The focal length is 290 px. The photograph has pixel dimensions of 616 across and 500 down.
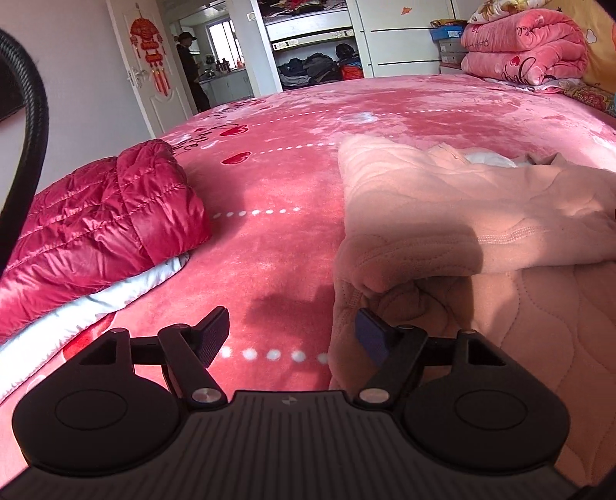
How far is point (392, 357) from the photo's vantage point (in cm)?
7.8

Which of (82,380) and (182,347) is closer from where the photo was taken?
(82,380)

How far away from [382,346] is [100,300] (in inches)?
8.69

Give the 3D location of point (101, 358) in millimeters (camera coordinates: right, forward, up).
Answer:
(-65, 74, -38)

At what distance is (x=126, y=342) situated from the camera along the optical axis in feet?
0.265

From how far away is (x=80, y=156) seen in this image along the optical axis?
1283 millimetres

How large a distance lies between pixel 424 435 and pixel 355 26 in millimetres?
2295

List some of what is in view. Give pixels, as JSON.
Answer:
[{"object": "person", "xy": [191, 69]}, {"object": "pink bed cover", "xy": [293, 246]}, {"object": "folded red puffer jacket", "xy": [96, 231]}, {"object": "peach quilted garment", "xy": [443, 215]}]

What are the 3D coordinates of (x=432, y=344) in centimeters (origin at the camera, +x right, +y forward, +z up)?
(4.6, 8.6, -3.4)

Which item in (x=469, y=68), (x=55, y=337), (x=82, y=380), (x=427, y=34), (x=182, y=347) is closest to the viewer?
(x=82, y=380)

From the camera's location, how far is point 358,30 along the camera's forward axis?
1.627m

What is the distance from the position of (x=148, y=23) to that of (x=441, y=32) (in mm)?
2400

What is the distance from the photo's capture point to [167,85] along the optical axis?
2025 millimetres

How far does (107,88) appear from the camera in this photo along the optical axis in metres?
1.444

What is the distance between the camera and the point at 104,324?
0.200 m

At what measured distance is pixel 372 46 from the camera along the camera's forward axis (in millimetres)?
1686

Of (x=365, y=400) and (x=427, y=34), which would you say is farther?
(x=427, y=34)

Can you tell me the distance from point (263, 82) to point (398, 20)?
116.2cm
